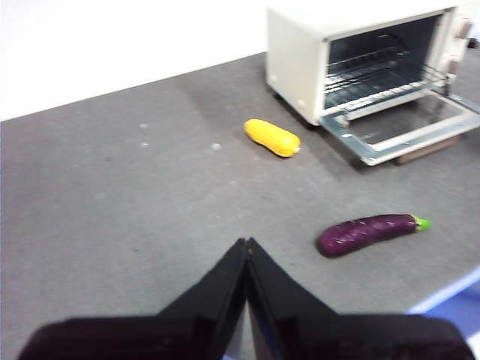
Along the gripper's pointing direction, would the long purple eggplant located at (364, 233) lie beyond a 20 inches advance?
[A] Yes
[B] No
B

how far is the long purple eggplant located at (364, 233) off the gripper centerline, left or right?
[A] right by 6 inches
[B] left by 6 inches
A

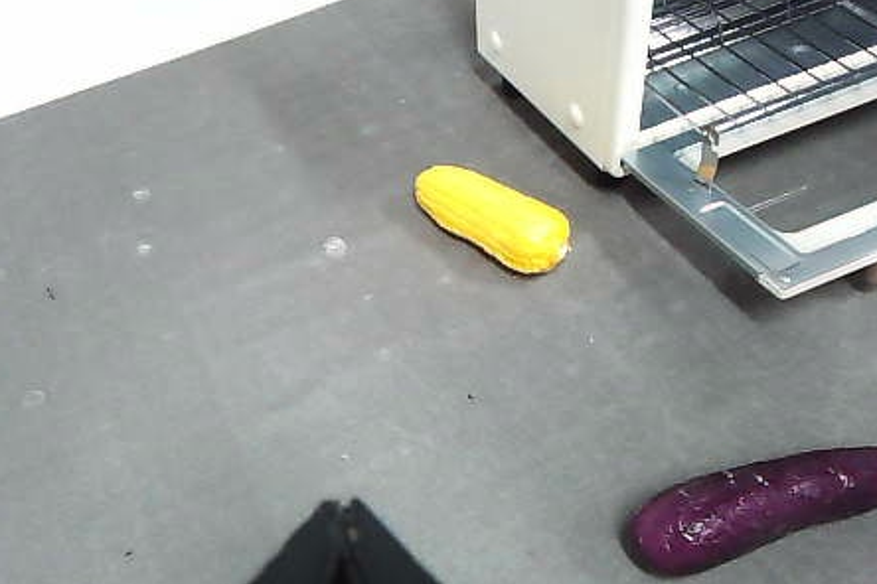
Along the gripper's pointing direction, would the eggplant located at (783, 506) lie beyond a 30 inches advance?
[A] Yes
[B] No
B

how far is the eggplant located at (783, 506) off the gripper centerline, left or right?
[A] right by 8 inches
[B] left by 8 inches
A

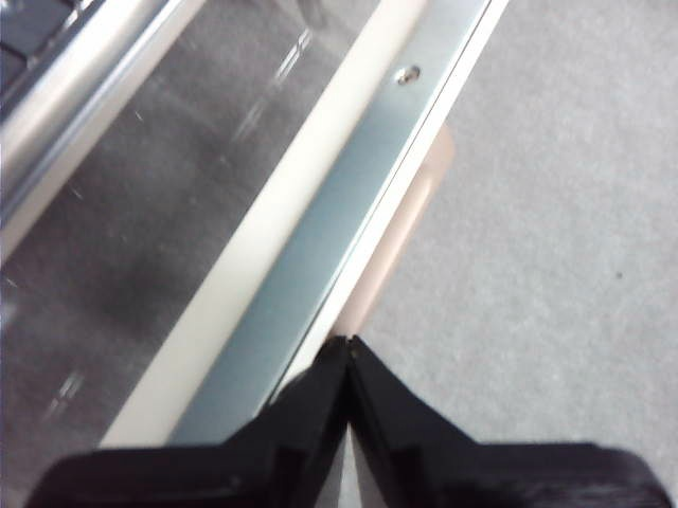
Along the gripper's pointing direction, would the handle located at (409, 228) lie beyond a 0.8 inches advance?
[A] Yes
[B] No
A

